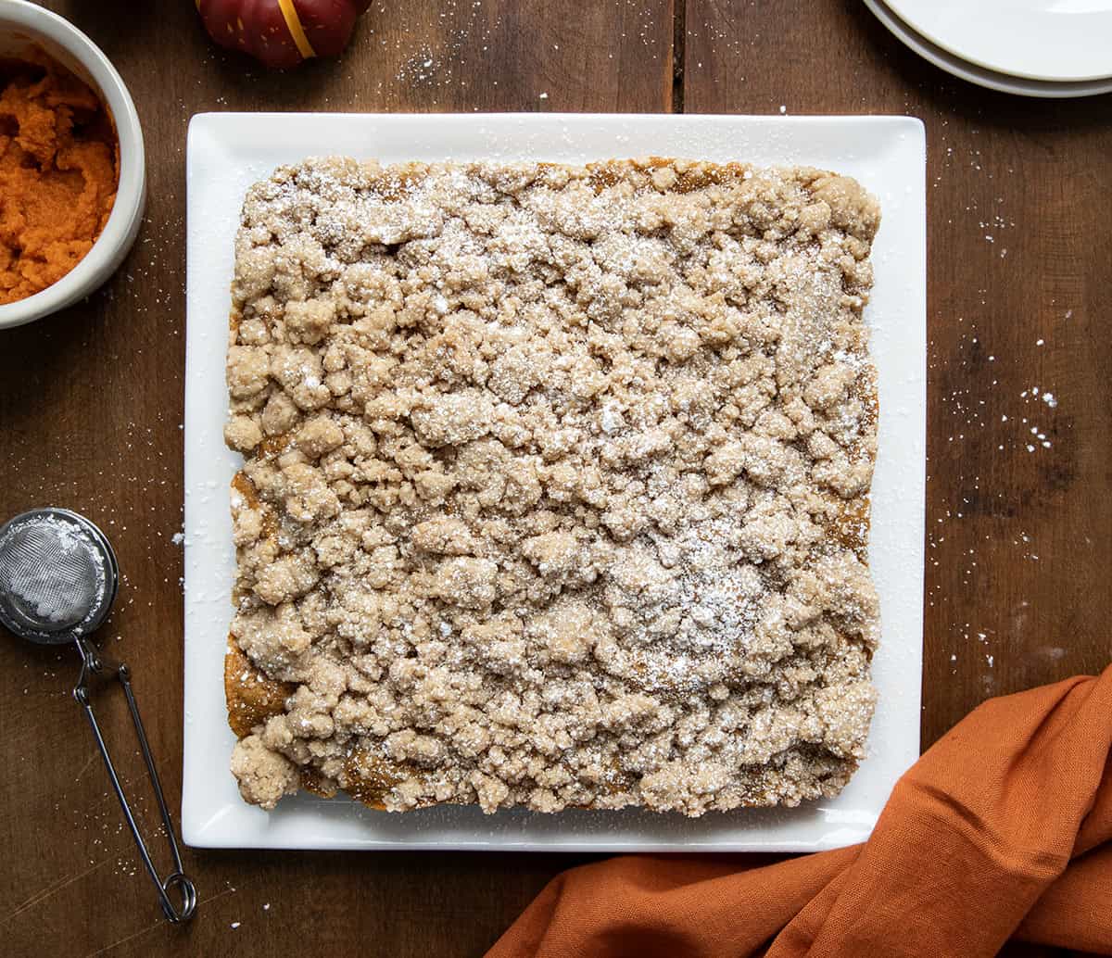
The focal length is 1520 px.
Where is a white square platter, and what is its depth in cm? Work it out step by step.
Location: (554, 141)
Opposite edges: (187, 674), (921, 246)
Span in the image = √((921 − 187)² + (674 − 246)²) = 850 px
True span ≈ 30.3 cm
Distance = focal length × true span ÷ span in the image = 1520 × 30.3 ÷ 850 = 54.2 cm
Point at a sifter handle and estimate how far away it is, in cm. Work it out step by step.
Location: (84, 701)
Opposite edges: (80, 636), (184, 919)
Span in the image = √((184 − 80)² + (919 − 636)²) = 302 px
True span ≈ 11.0 cm
Distance = focal length × true span ÷ span in the image = 1520 × 11.0 ÷ 302 = 55.4 cm
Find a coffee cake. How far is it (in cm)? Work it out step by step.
Location: (549, 483)
Opposite edges: (394, 807), (705, 167)
Span in the image = √((705 − 394)² + (807 − 167)²) = 712 px
True span ≈ 23.6 cm
Distance = focal length × true span ÷ span in the image = 1520 × 23.6 ÷ 712 = 50.4 cm
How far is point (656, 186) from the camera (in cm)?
51.3
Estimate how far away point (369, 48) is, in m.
0.558
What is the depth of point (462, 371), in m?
0.499
